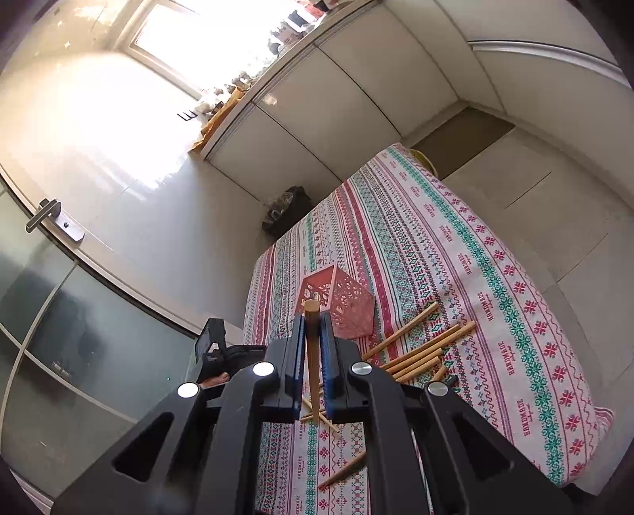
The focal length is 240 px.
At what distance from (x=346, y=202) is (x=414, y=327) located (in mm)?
403

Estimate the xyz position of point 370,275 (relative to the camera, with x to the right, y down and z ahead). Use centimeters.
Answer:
(10.1, 2.3, 42.3)

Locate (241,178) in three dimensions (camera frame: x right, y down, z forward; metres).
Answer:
(-0.374, -0.445, 1.201)

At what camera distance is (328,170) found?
1183mm

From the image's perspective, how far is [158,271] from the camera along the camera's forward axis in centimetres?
64.5

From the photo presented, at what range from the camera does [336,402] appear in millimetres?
64

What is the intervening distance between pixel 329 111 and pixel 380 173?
24.64 inches

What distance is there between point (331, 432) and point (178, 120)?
1595mm

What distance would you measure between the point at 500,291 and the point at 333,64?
3.559 feet

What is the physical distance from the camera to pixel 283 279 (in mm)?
640

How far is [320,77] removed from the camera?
85.6cm

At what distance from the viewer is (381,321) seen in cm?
34.9

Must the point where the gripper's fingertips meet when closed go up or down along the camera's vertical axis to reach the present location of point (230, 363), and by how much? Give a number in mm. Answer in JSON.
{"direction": "down", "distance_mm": 118}

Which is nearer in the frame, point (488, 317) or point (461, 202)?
point (488, 317)

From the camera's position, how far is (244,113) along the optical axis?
3.163ft

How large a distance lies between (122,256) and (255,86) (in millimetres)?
893

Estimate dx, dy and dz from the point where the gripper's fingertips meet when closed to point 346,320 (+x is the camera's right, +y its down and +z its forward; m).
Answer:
(0.043, 0.041, 0.189)

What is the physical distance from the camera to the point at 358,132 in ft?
3.413

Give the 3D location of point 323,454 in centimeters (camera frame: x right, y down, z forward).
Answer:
(1.5, 27.5, 26.9)

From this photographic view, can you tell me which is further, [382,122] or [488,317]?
[382,122]

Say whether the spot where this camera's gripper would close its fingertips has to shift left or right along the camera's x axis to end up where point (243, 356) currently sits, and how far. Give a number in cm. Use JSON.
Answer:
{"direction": "left", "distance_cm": 11.1}

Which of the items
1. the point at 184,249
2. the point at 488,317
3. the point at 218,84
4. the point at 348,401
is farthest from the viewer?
the point at 218,84

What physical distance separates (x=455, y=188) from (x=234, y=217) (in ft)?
3.086

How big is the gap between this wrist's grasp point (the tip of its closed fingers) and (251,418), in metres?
0.079

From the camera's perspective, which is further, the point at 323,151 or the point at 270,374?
the point at 323,151

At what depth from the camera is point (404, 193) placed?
0.464 m

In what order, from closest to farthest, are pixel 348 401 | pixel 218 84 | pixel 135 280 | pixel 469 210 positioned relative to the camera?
pixel 348 401, pixel 469 210, pixel 135 280, pixel 218 84
